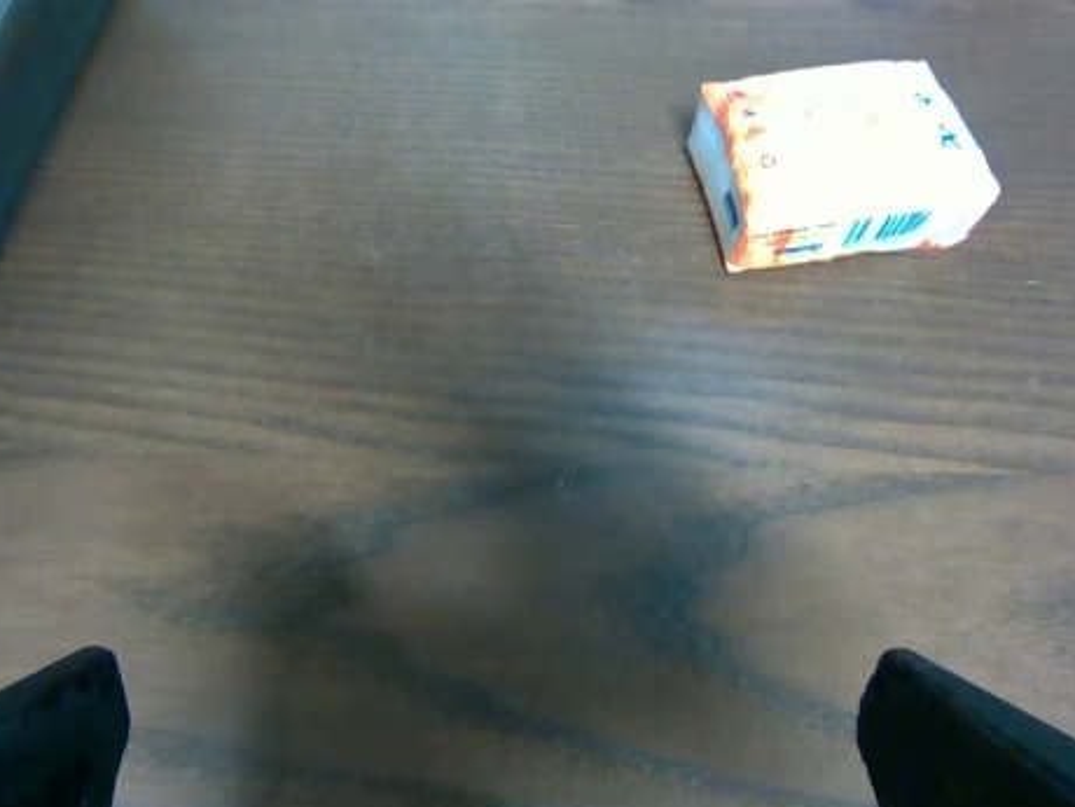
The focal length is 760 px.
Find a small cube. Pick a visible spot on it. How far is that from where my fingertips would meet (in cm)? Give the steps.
Where the fingertips would meet: pixel (483, 691), depth ≈ 9.5 cm
Small cube: pixel (842, 167), depth ≈ 20.7 cm
Forward = object depth − fingertip depth = 20.7 − 9.5 = 11.2 cm
Right of the fingertips ≈ 9.8 cm
Down from the fingertips ≈ -10.4 cm
Total distance = √(forward² + right² + down²) = √(11.2² + 9.8² + (-10.4)²) = 18.2 cm
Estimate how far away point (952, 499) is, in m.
0.198
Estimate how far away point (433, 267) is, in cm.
22.8
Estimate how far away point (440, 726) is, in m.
0.176
